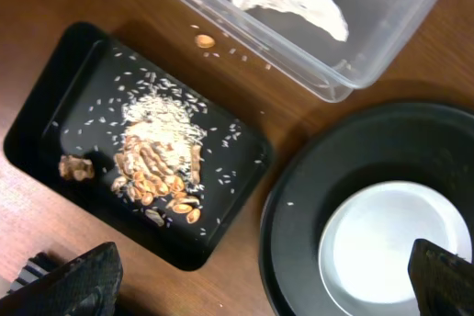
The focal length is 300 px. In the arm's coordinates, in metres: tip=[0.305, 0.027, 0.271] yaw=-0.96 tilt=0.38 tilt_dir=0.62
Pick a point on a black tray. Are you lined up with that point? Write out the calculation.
Black tray: pixel (86, 63)
Going straight down, the gripper lands at: (268, 162)
Error right in the image: about -0.226 m
Error up in the image: about 0.120 m
Image right, in the arm's axes = (cos(yaw), sin(yaw)) = (cos(-0.96), sin(-0.96)) = (0.574, -0.819)
Image up, in the arm's axes = (-sin(yaw), cos(yaw)) = (0.819, 0.574)
Move = error right * image right + error up * image up = -0.226 * (0.574, -0.819) + 0.120 * (0.819, 0.574) = (-0.031, 0.254) m
Goal = tip + move = (0.305, 0.027) + (-0.031, 0.254) = (0.274, 0.281) m
Distance to move = sqrt((-0.031)^2 + 0.254^2) = 0.256 m
Lined up (within 0.02 m)? 0.256 >= 0.02, so no
